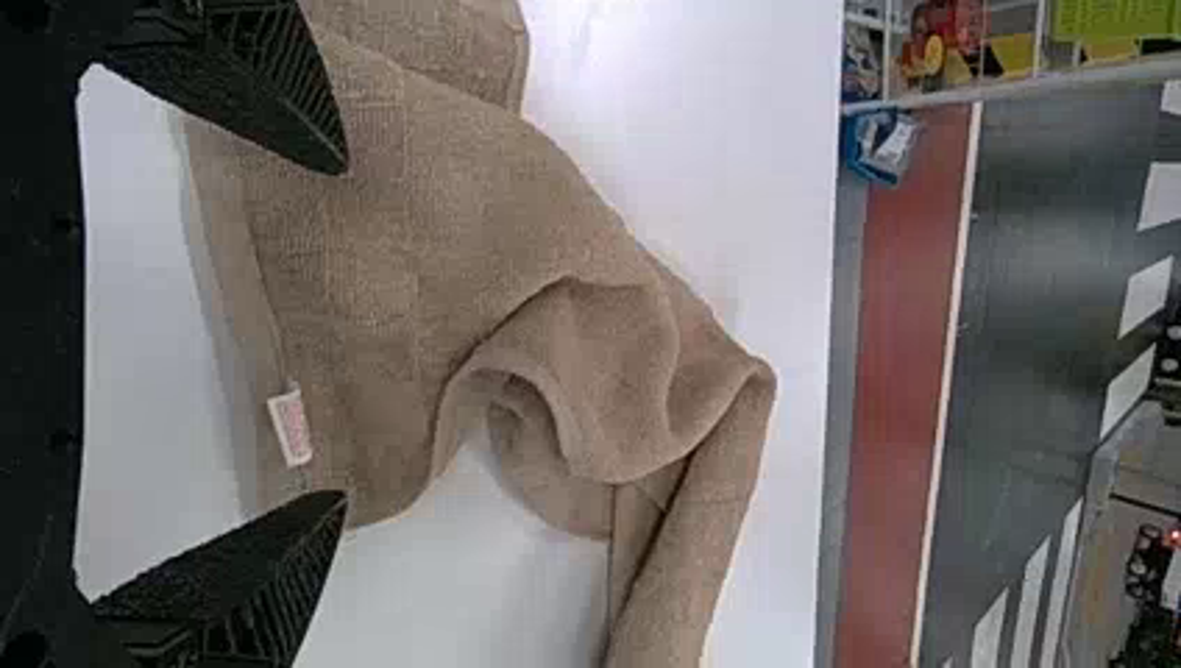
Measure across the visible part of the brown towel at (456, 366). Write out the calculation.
Physical span ≈ 17.3 cm
Opposite edges: (387, 516), (557, 150)
Span in the image = √((557 − 387)² + (516 − 150)²) = 404 px
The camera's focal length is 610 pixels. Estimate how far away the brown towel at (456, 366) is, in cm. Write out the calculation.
Depth = focal length × physical span / span in the image = 610 × 17.3 / 404 = 26.1 cm
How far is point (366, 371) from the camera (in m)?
0.25
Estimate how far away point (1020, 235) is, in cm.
319.1
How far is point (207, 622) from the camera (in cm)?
11.8
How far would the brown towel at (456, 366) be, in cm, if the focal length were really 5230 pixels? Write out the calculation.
Depth = focal length × physical span / span in the image = 5230 × 17.3 / 404 = 224.0 cm
